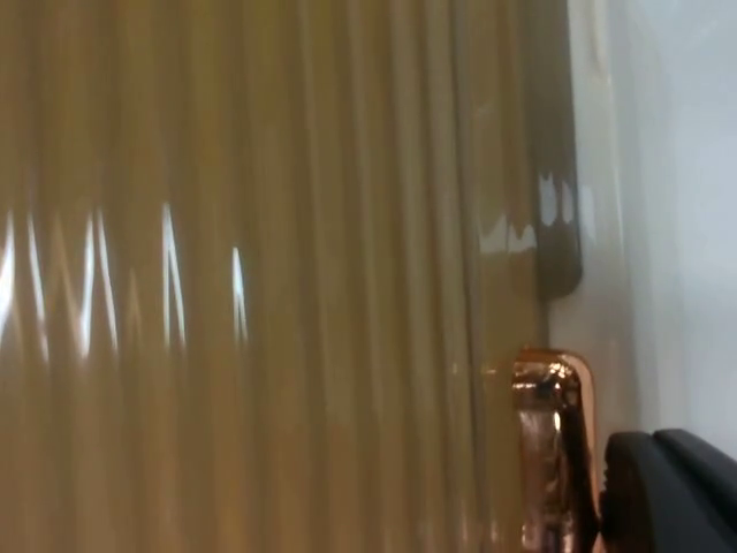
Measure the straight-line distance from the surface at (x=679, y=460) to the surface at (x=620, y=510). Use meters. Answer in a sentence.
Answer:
The distance of the surface at (x=679, y=460) from the surface at (x=620, y=510) is about 0.014 metres.
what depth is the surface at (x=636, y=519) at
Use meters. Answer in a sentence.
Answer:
The camera depth at the surface at (x=636, y=519) is 0.102 metres.
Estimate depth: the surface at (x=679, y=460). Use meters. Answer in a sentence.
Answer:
The photo places the surface at (x=679, y=460) at a depth of 0.104 metres.
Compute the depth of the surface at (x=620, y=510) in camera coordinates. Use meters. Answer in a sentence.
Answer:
The z-distance from the camera to the surface at (x=620, y=510) is 0.112 metres.
